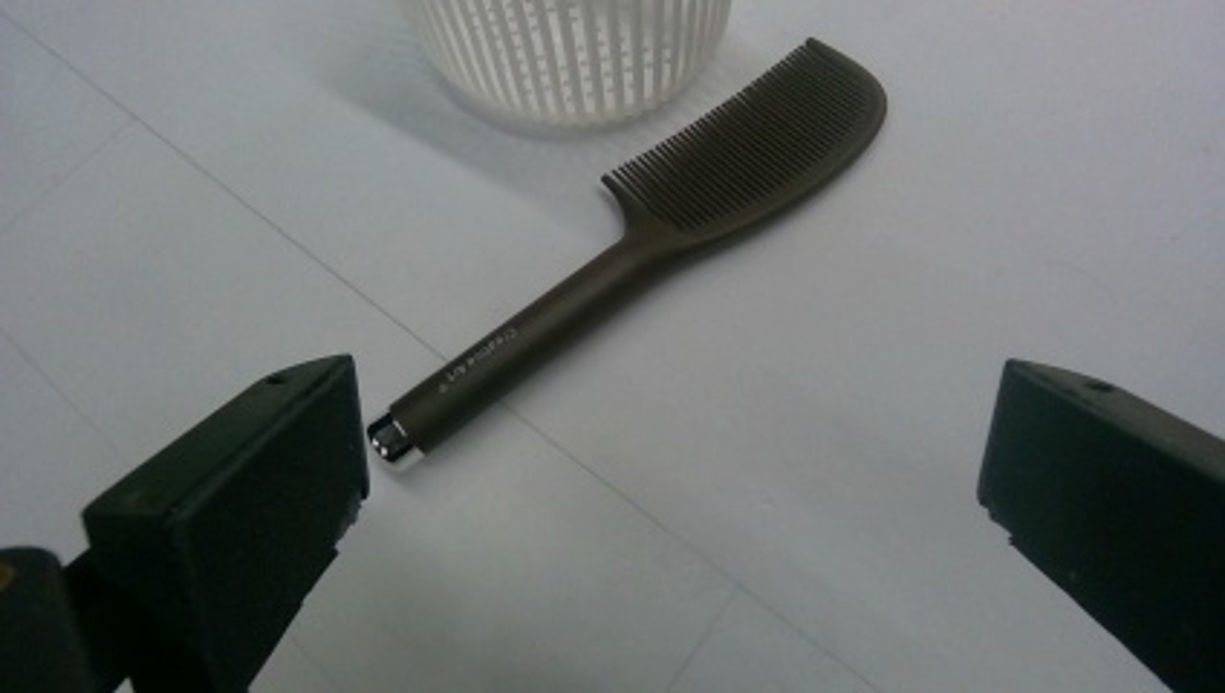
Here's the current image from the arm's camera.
What does the handle at (x=469, y=382) measure across in cm?
1.7

Give an estimate of the overall length of the handle at (x=469, y=382). I need it in cm.
10.9

Distance from camera: which is greater, the black comb at (x=772, y=145) or the handle at (x=469, y=382)?
black comb

